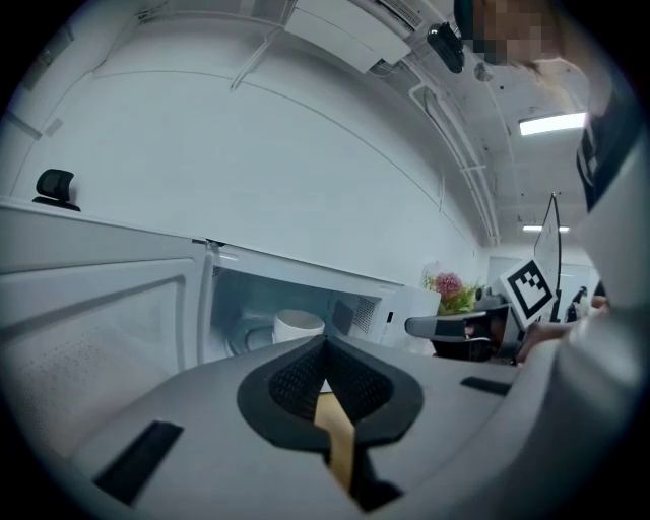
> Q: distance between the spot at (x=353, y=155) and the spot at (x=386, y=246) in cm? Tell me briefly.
I get 86.0 centimetres.
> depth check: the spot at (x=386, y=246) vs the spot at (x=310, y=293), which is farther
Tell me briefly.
The spot at (x=386, y=246) is farther.
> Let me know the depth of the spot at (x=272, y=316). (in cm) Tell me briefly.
I'd say 46.7 centimetres.
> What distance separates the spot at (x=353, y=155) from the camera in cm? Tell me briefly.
Roughly 114.4 centimetres.
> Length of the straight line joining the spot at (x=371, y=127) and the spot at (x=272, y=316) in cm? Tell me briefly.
Roughly 180.7 centimetres in a straight line.
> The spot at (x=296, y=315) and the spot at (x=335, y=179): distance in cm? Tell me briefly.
Just about 106.5 centimetres.
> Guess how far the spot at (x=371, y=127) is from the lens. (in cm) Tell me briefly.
The camera is 121.9 centimetres from the spot at (x=371, y=127).
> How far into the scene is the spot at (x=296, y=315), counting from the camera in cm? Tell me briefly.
It's 32.5 centimetres away.
